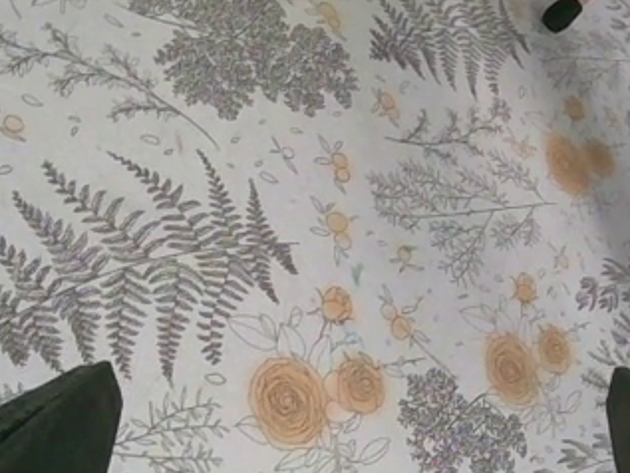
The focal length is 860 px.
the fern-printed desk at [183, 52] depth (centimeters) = 41
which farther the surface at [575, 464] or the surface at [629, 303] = surface at [629, 303]
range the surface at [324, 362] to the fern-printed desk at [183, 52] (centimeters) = 16
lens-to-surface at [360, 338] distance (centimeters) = 41
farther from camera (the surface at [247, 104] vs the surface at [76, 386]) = surface at [247, 104]
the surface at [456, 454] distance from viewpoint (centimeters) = 41
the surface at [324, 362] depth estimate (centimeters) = 39
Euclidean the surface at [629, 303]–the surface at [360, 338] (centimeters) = 23
